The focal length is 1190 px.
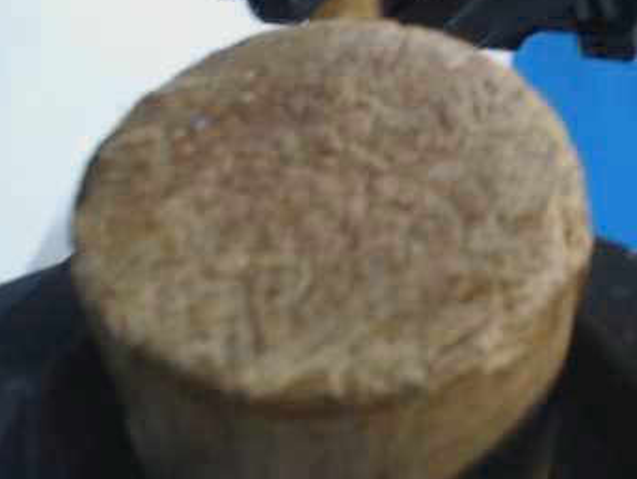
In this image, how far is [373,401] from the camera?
81 mm

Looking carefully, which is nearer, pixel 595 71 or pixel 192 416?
pixel 192 416

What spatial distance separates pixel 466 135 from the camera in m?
0.09

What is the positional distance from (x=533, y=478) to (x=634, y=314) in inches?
0.75

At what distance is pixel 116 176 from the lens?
96 mm

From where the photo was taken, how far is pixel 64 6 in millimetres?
497

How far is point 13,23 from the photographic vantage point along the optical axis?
482mm

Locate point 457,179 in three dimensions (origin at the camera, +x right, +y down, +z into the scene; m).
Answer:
(0.010, -0.004, 0.089)

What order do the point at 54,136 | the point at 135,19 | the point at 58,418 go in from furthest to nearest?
1. the point at 135,19
2. the point at 54,136
3. the point at 58,418

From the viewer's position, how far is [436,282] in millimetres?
84

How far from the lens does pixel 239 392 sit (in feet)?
0.27

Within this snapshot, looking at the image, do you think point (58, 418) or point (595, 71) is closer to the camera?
point (58, 418)

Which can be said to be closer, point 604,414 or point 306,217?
point 306,217

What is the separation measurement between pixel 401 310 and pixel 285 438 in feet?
0.04

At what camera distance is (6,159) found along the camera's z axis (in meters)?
0.43

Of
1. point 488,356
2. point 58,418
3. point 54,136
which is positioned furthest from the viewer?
point 54,136

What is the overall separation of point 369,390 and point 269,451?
0.42 inches

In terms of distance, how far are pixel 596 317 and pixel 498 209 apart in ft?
0.10

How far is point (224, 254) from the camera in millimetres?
88

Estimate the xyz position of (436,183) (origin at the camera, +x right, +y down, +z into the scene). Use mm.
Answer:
(9, -4, 89)

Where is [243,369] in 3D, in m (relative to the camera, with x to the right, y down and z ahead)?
(-0.005, 0.009, 0.082)

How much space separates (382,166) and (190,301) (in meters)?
0.02
